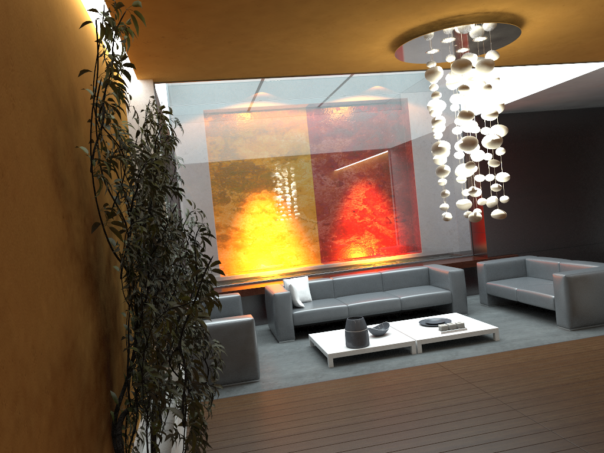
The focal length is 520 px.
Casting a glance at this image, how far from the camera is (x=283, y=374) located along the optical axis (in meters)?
5.50

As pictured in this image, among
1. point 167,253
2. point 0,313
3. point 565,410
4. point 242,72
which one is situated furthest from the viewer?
point 242,72

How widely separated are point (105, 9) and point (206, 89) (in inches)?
74.7

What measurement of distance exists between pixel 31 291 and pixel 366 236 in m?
7.58

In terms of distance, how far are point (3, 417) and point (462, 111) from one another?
3654mm

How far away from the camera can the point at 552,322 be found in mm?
6545

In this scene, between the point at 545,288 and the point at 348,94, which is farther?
the point at 348,94

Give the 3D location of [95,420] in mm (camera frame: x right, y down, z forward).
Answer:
(-882, 829, 2239)

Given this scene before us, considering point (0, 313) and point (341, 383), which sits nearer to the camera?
point (0, 313)

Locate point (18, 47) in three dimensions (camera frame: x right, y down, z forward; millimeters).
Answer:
(-926, -585, 1708)

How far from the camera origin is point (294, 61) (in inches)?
179

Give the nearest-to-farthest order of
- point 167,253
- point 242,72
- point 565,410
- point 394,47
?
1. point 167,253
2. point 565,410
3. point 394,47
4. point 242,72

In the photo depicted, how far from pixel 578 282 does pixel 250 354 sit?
3.86 m

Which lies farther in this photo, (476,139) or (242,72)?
(242,72)

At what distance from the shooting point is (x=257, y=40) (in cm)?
393

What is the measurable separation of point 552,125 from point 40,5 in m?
8.87

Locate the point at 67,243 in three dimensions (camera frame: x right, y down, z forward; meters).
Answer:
(-0.93, 0.07, 2.07)

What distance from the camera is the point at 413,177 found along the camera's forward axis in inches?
357

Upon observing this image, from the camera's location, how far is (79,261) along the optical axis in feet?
7.36

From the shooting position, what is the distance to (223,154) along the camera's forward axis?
332 inches

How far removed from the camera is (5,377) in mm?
1313

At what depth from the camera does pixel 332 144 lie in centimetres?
878

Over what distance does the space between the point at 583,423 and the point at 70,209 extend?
3607 mm
